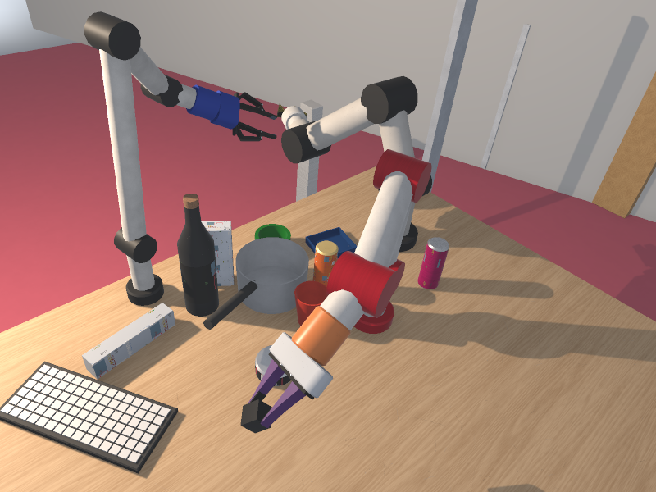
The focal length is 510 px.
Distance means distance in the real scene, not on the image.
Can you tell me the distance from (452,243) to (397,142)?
361 mm

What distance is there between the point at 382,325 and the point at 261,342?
271 millimetres

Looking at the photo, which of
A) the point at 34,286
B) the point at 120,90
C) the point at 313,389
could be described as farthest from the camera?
the point at 34,286

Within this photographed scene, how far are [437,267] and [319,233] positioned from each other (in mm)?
344

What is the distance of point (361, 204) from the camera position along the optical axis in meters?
1.571

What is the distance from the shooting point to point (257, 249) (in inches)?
49.93

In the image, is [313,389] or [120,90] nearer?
[313,389]

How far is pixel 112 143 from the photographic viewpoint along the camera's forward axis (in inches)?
37.84

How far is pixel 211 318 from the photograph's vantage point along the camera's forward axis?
1008 mm

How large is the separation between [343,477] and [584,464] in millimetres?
456

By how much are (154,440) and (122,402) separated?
10.9cm

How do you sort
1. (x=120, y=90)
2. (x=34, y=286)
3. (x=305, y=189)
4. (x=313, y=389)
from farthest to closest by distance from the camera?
(x=305, y=189), (x=34, y=286), (x=120, y=90), (x=313, y=389)

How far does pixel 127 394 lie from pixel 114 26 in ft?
2.157

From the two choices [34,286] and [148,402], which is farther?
[34,286]

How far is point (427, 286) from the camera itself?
129.0cm

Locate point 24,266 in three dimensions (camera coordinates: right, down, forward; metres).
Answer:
(-1.508, 0.104, 2.555)

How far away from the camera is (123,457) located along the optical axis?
889 millimetres

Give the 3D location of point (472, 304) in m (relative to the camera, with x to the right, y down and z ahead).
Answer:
(0.358, 0.145, 1.272)

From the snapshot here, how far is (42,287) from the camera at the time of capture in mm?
2458

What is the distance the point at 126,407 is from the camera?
963 mm

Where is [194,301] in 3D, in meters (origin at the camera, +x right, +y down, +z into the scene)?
(-0.296, 0.123, 1.143)

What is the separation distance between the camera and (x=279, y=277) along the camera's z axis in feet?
4.224
